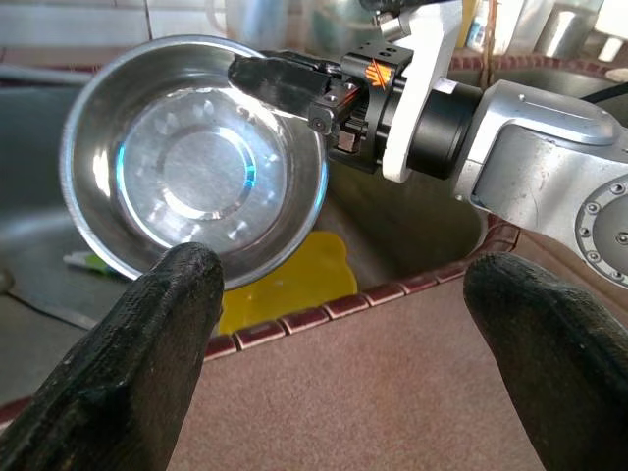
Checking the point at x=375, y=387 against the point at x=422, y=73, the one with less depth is the point at x=375, y=387.
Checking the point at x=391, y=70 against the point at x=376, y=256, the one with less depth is the point at x=391, y=70.
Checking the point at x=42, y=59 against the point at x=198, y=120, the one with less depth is the point at x=198, y=120.
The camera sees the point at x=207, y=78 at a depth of 22.8 cm.
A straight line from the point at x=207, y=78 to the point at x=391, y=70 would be 10.9 cm long.
